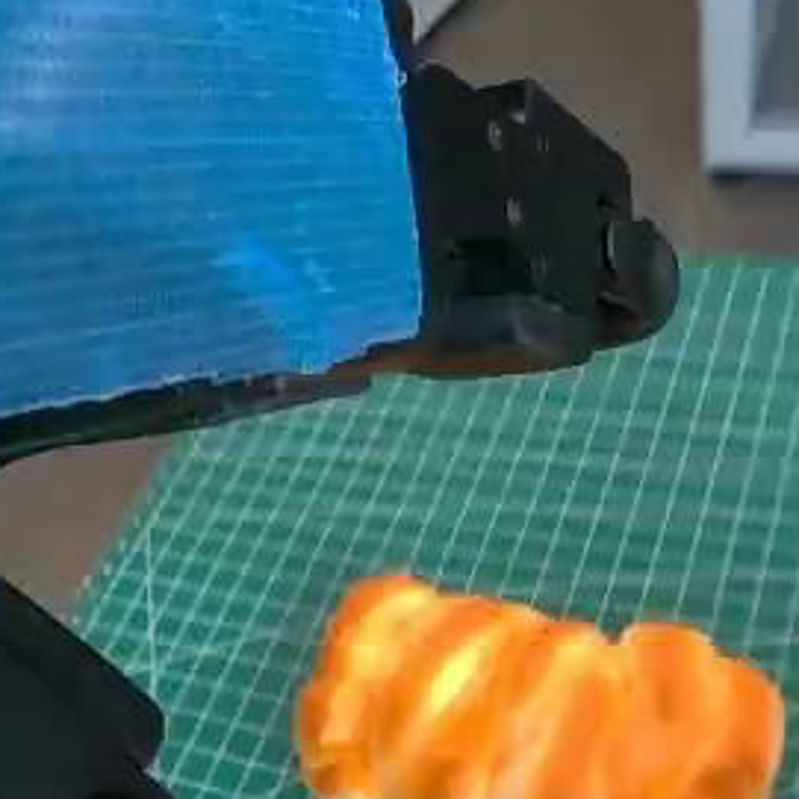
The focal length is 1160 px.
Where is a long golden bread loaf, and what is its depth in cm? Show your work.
Pixel: (541, 738)
Edges: (295, 702), (774, 788)
Apparent size = √((774 - 295)² + (788 - 702)²) = 487 px
True size ≈ 10.8 cm
Distance from the camera = focal length × true size / apparent size = 1160 × 10.8 / 487 = 25.7 cm
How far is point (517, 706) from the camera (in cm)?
24.8
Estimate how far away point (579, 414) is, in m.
0.355
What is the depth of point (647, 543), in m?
0.321
